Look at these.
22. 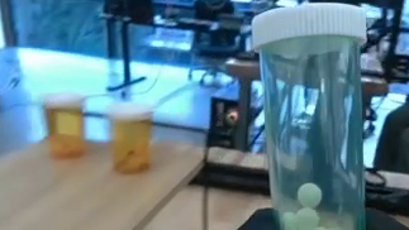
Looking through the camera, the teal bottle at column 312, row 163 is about 10 cm away.
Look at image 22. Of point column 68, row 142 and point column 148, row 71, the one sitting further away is point column 148, row 71.
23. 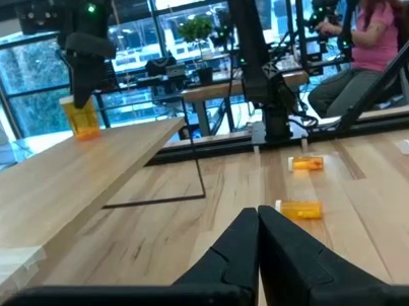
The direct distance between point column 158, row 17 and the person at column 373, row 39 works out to 296 cm.
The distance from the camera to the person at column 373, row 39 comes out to 187 cm.
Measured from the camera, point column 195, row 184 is 65 cm away.
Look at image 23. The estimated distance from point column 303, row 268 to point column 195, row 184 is 58 cm.
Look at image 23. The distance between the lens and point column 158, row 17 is 417 cm.
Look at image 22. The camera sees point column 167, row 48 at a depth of 452 cm.
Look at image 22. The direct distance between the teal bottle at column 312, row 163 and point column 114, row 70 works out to 479 cm.
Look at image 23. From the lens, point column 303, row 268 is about 6 cm away.
